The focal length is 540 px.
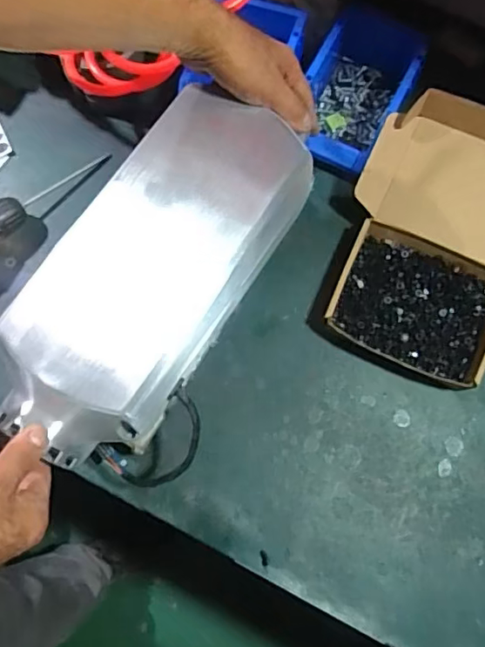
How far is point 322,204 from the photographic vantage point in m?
0.667

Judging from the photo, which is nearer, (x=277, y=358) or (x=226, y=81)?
(x=226, y=81)

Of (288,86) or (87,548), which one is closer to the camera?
(288,86)

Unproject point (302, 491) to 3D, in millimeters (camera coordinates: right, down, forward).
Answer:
(64, 178, 580)

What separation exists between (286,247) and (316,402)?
0.185 metres

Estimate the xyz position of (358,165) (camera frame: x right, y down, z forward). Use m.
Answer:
(0.137, -0.187, 0.637)

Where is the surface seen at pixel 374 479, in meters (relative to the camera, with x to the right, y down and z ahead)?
(0.143, 0.167, 0.586)

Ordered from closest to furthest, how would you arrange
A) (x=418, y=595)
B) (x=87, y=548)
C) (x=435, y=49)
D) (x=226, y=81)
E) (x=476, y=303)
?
1. (x=226, y=81)
2. (x=418, y=595)
3. (x=476, y=303)
4. (x=435, y=49)
5. (x=87, y=548)

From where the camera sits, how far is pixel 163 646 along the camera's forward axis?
1.181 m

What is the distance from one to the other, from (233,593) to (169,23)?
1.113 m

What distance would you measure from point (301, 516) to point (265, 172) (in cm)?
35.4

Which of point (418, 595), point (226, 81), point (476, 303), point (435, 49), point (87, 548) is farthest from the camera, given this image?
point (87, 548)

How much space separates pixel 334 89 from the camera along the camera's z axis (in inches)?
27.93

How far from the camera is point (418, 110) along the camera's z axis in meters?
0.601

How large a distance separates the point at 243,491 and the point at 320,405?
12.4 centimetres

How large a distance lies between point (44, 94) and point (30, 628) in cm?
73.6

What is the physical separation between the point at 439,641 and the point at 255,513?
22.1 centimetres

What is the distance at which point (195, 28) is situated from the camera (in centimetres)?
40.6

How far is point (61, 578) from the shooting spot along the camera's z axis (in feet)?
3.141

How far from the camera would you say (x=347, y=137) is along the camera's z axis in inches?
26.70

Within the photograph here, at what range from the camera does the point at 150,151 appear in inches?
18.12

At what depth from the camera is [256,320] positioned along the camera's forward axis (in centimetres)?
62.8

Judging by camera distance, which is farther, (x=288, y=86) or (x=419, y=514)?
(x=419, y=514)
